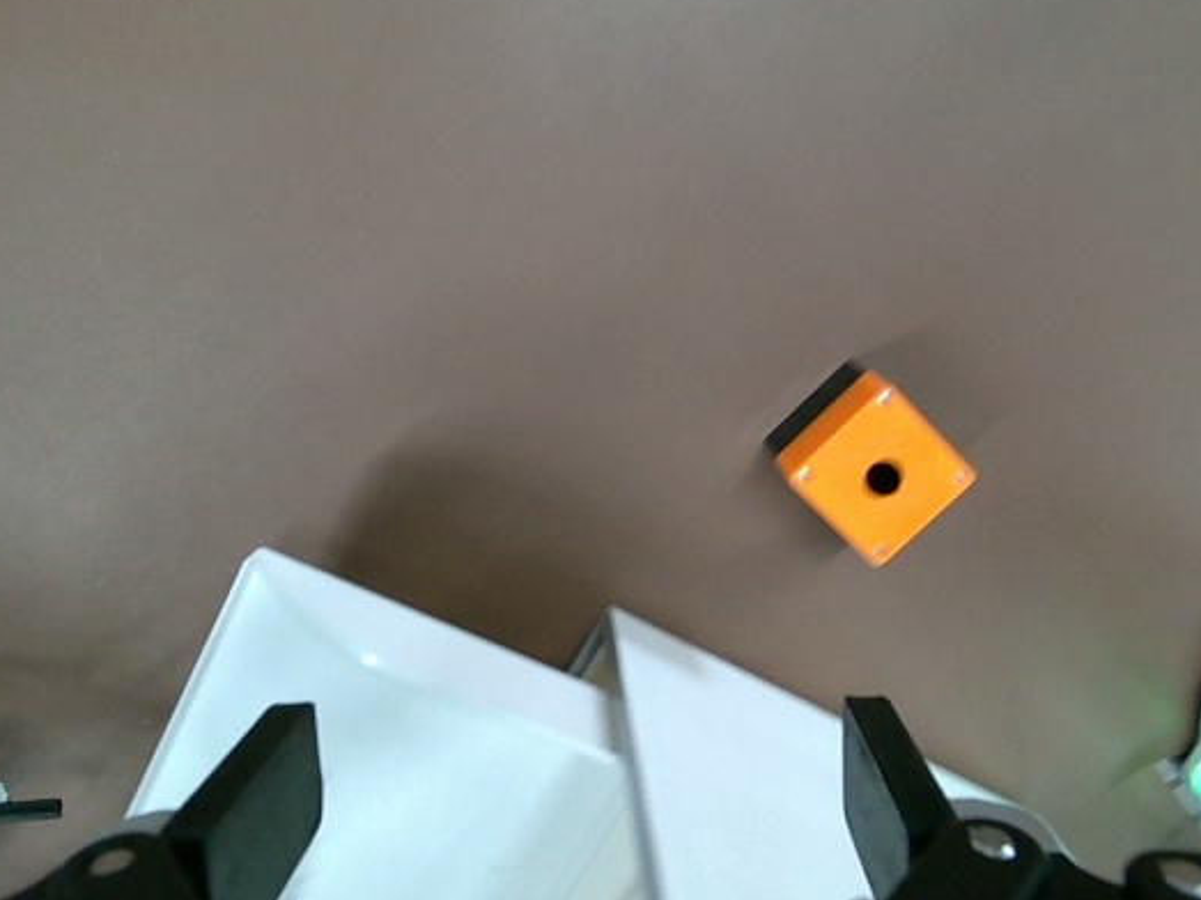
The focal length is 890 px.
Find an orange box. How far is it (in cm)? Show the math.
Pixel: (855, 451)
Edges: (809, 400), (927, 525)
Apparent span = √((927 − 809)² + (525 − 400)²) = 172 px
Physical span ≈ 9.8 cm
Depth = focal length × physical span ÷ apparent span = 890 × 9.8 ÷ 172 = 50.7 cm
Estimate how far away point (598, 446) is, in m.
0.525
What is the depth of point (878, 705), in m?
0.143
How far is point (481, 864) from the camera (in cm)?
50.4
